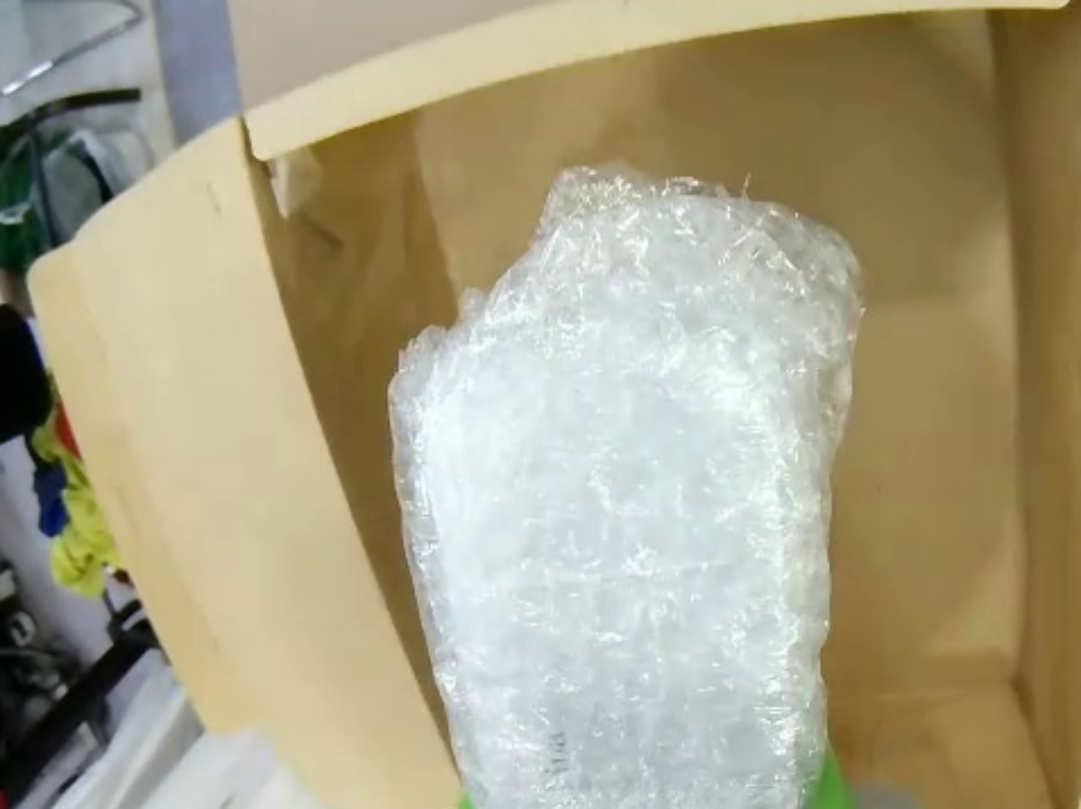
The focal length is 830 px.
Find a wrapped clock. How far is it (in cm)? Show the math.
Position in the image: (631, 551)
Edge pixels: (418, 594), (829, 601)
Size in the image = sqrt((829 - 418)^2 + (601 - 594)^2) = 411 px
True size: about 5.4 cm
Distance = focal length * true size / size in the image = 830 * 5.4 / 411 = 10.9 cm
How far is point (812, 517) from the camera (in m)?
0.101
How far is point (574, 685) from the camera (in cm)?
10.6
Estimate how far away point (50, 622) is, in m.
1.785
